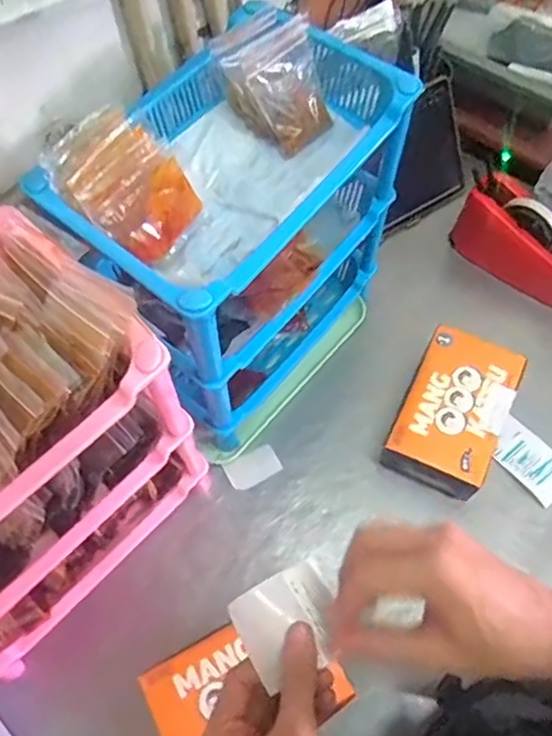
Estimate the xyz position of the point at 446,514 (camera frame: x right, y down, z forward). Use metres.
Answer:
(0.195, 0.168, 0.691)

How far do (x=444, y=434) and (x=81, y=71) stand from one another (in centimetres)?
53.0

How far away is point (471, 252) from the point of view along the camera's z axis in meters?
0.852

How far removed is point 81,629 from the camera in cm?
81.6

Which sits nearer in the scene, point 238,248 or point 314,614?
point 314,614

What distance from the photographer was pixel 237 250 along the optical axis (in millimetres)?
522

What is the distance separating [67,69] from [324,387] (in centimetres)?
45.2

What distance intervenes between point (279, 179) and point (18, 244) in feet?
0.776

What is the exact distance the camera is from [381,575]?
1.138 ft

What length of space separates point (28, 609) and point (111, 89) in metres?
0.527

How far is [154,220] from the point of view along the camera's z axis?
0.502 meters

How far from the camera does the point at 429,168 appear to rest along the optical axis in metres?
0.913

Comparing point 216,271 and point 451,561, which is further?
point 216,271

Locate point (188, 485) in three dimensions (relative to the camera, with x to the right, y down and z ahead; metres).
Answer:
(-0.096, 0.129, 0.661)

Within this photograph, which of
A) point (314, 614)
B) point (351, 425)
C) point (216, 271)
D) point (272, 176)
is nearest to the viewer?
point (314, 614)

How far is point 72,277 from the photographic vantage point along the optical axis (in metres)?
0.432

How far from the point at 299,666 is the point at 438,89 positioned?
2.491 feet

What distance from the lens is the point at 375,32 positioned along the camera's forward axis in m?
0.783

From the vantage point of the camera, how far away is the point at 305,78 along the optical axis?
0.557m

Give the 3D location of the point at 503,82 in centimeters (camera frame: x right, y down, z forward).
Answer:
(32.2, -40.4, 84.9)

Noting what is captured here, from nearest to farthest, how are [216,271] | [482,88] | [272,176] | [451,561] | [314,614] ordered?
[451,561] < [314,614] < [216,271] < [272,176] < [482,88]

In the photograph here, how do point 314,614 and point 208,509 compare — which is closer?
point 314,614

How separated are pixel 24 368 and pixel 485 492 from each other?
0.519 m
